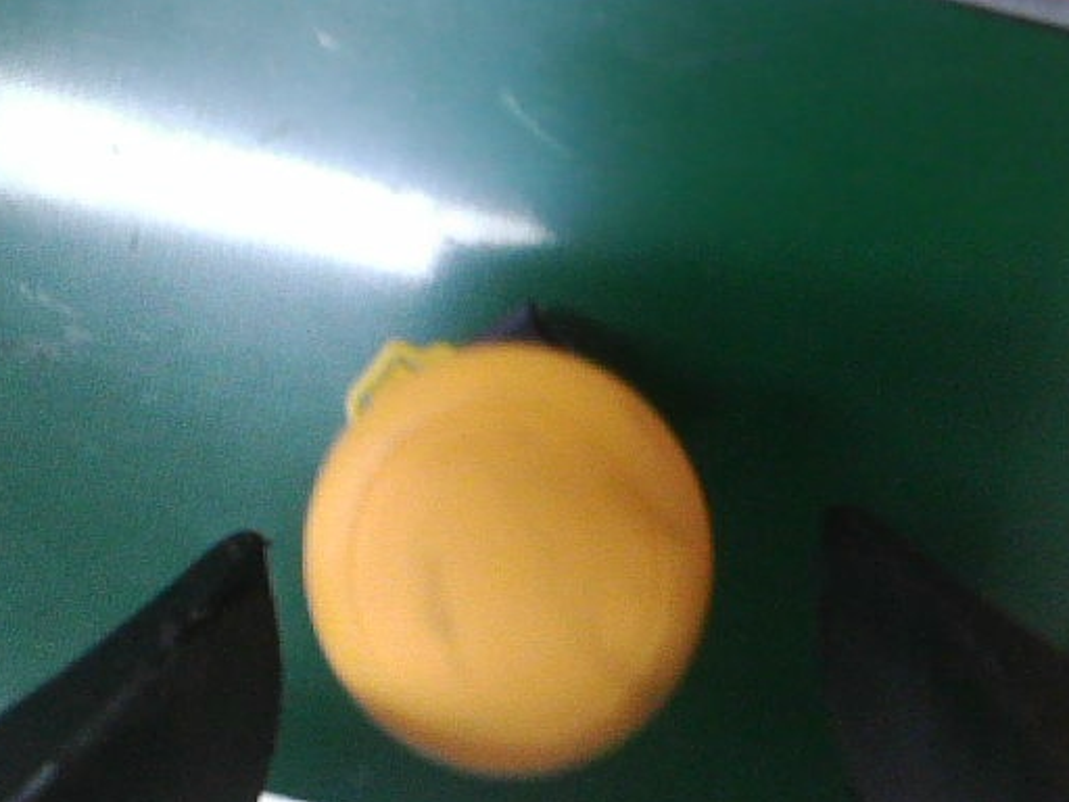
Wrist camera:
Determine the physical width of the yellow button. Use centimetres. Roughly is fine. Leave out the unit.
4

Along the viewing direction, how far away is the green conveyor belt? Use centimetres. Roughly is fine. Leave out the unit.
17

